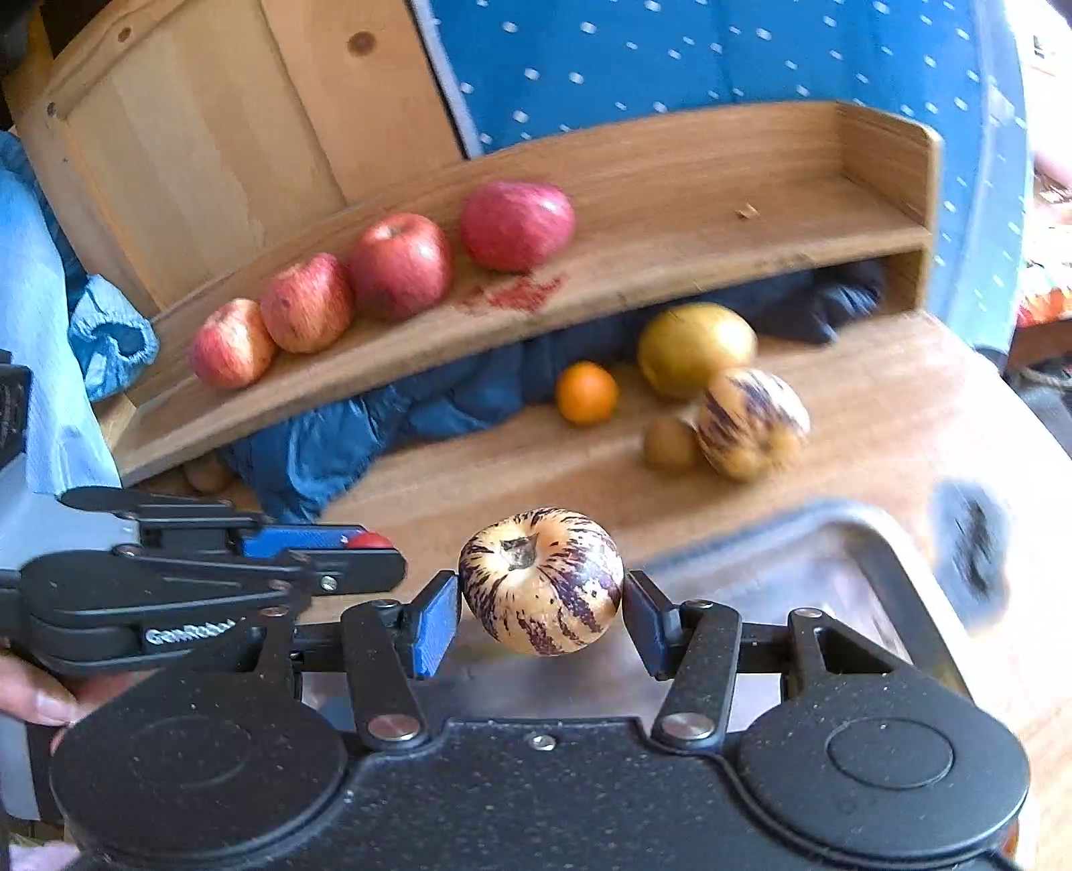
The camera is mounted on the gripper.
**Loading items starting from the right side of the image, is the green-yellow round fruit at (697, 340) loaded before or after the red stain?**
before

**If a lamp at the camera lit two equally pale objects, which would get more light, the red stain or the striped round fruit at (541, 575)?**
the striped round fruit

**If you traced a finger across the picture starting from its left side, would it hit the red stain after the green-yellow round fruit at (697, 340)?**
no

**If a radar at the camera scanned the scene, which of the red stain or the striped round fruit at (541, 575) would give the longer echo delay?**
the red stain

